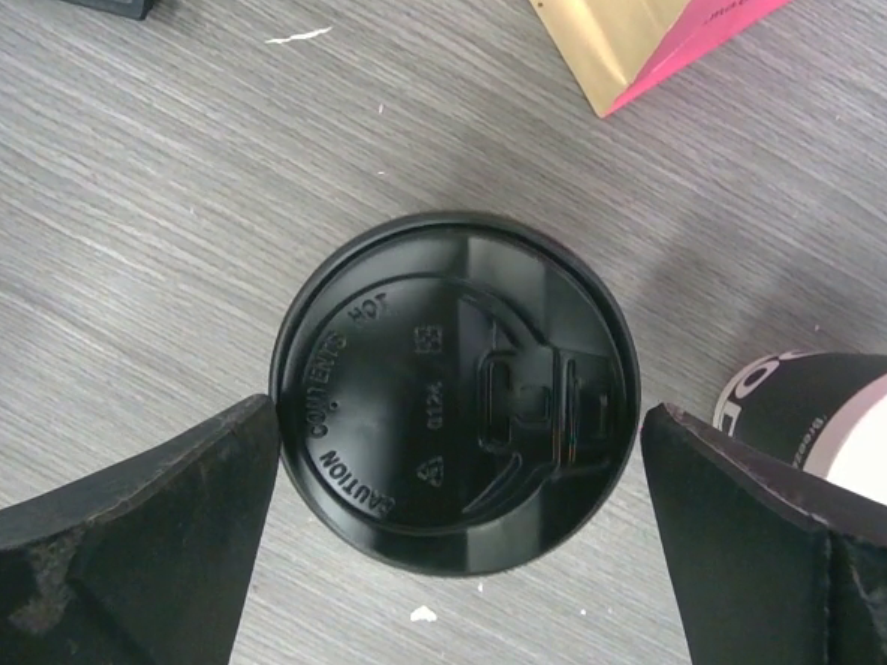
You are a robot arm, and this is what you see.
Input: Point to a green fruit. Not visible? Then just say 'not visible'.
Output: not visible
